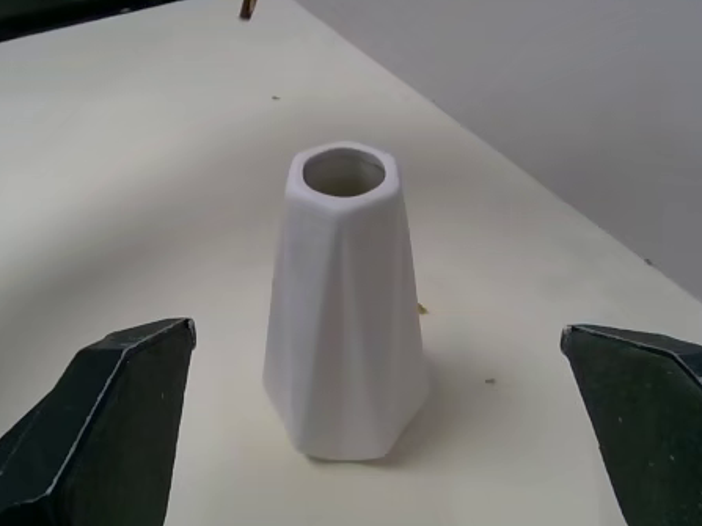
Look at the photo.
**Question:** Which one is more in the foreground, the point at column 316, row 441 or the point at column 688, row 355?
**Answer:** the point at column 688, row 355

**Question:** If I'm looking through this camera, how far away is the short vase at column 347, row 300?
**Answer:** 9.2 inches

**Question:** how far apart the point at column 688, row 355 and the short vase at column 347, row 300
**Answer:** 6.4 inches

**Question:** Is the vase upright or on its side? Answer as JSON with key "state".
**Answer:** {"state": "upright"}

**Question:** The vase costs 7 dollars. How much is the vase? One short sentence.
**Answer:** The vase costs 7 dollars.

**Question:** Camera-to-point at column 286, row 305 range?
**Answer:** 9.9 inches

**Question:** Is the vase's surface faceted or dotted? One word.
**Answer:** Faceted

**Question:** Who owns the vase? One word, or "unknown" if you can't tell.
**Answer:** Unknown

